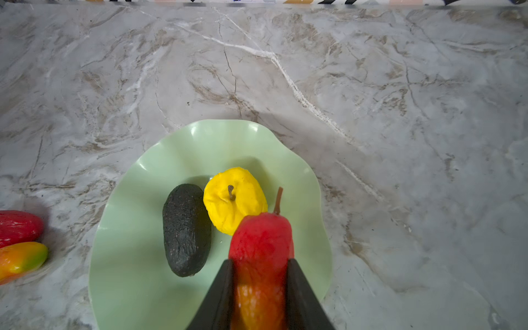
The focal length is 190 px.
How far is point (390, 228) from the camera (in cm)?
21.0
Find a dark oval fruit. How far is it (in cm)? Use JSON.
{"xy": [186, 217], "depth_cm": 19.1}
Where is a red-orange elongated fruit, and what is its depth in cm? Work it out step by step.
Pixel: (261, 250)
Endpoints: (230, 258), (289, 258)
Size in pixels = 289 - 230 = 59 px
Real size ≈ 2.7 cm
Depth = focal length × real size / size in pixels = 190 × 2.7 / 59 = 8.7 cm
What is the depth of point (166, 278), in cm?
20.2
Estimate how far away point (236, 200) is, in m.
0.175
